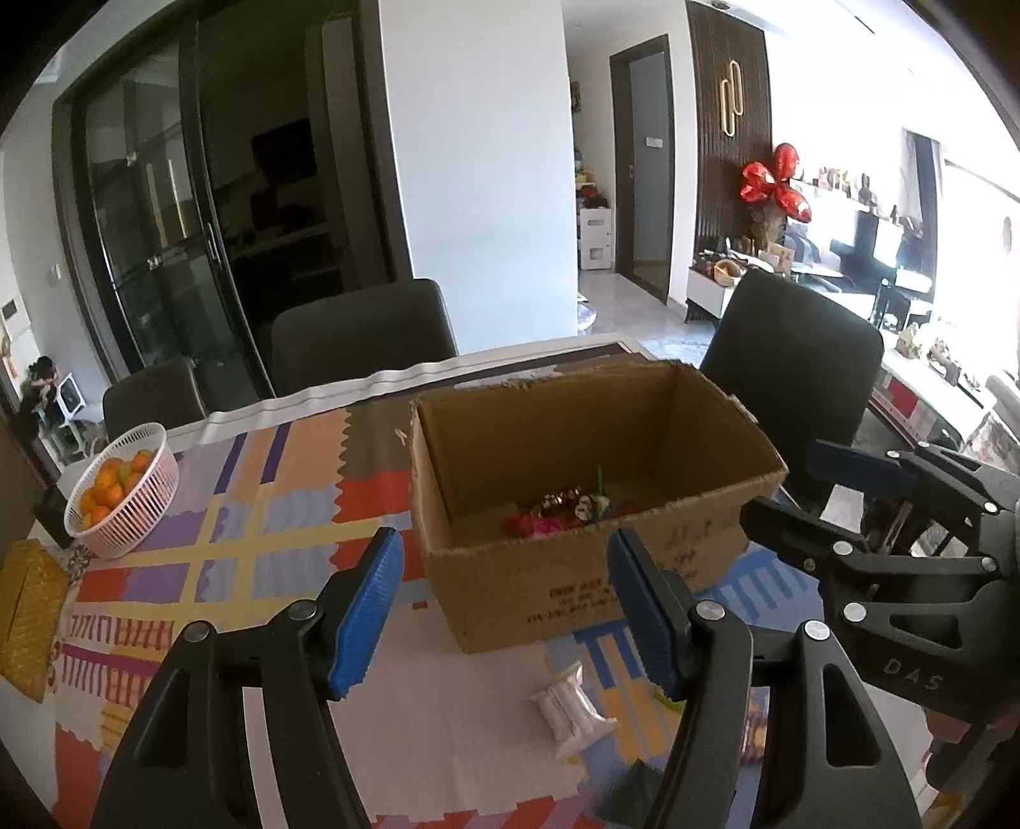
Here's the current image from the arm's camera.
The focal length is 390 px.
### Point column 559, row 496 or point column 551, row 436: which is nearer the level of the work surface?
Point column 559, row 496 is lower.

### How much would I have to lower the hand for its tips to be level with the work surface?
The drop is 0.200 m.

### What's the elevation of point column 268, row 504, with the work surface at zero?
It's 0.000 m up.

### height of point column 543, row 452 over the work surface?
Its height is 0.078 m.

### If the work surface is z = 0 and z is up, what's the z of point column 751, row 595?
It's 0.000 m up.

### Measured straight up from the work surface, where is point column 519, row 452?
Its height is 0.083 m.

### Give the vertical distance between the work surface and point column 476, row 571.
Its height is 0.134 m.

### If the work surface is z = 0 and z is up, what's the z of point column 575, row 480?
Its height is 0.035 m.

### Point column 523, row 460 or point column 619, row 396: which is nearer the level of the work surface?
It's point column 523, row 460.

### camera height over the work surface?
It's 0.309 m up.

